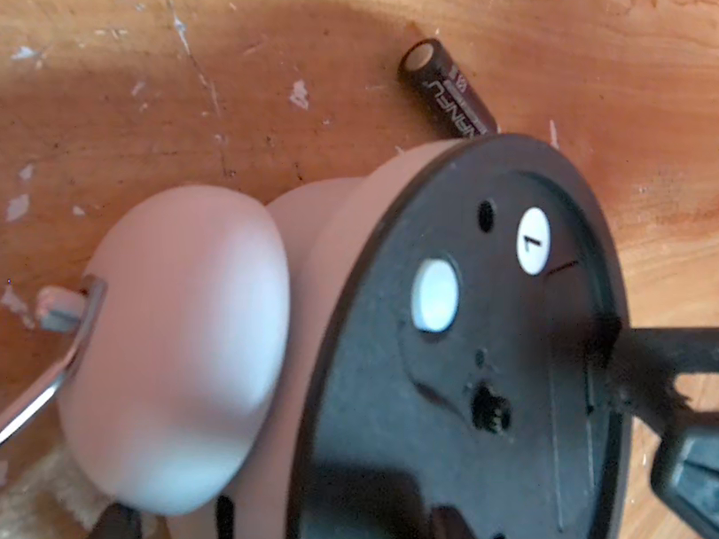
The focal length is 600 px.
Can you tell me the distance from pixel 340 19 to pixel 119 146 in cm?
6.9

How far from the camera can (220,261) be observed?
0.084 metres

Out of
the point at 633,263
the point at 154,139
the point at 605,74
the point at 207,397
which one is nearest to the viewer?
the point at 207,397

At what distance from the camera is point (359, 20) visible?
0.504ft

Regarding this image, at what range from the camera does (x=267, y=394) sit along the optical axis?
8.7 centimetres

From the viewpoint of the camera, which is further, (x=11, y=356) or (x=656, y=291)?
(x=656, y=291)

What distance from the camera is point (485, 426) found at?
118 mm

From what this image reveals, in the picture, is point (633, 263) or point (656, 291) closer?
point (633, 263)

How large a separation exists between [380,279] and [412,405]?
21 millimetres

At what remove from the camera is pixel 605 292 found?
156mm

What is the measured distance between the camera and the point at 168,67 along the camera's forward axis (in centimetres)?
11.5

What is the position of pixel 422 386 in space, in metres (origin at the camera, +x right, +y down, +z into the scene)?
(0.010, 0.017, 0.103)

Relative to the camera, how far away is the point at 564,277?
142mm

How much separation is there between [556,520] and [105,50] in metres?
0.132

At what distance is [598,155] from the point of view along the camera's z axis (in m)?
0.267

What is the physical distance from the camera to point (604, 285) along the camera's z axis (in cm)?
15.5

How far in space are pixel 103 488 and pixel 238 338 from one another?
0.092ft

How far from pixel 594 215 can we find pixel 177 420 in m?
0.106

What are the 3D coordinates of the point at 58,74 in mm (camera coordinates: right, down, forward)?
(-54, -33, 99)

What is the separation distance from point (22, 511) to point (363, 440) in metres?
0.062

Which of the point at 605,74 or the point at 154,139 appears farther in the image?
the point at 605,74

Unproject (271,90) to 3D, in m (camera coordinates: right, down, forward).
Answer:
(-0.021, -0.039, 0.134)

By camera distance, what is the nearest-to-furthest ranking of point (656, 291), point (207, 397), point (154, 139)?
point (207, 397), point (154, 139), point (656, 291)
